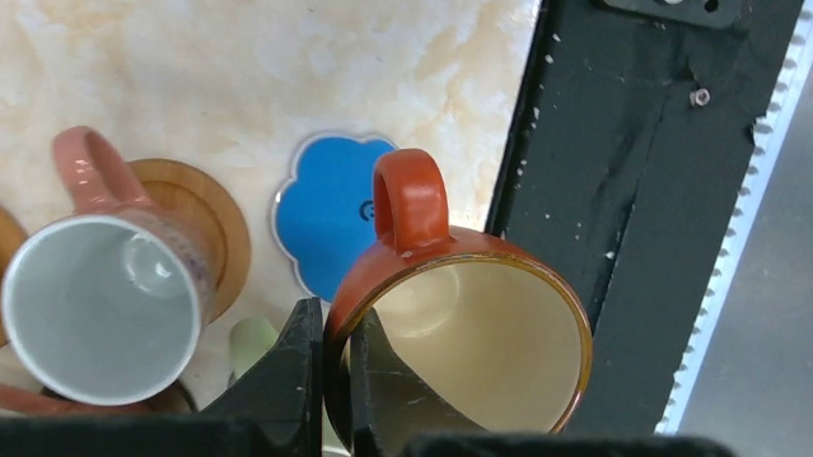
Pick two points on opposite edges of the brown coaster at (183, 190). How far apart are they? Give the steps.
Real size: about 7.3 cm
Edges: (170, 160), (238, 293)
Apparent size = sqrt((238 - 170)^2 + (293 - 160)^2) = 149 px
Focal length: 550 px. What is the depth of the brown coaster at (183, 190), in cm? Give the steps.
Depth = focal length * real size / apparent size = 550 * 7.3 / 149 = 26.9 cm
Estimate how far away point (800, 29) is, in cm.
26.3
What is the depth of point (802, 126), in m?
0.274
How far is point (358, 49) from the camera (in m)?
0.262
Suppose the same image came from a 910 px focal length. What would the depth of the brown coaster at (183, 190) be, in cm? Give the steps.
Depth = focal length * real size / apparent size = 910 * 7.3 / 149 = 44.6 cm
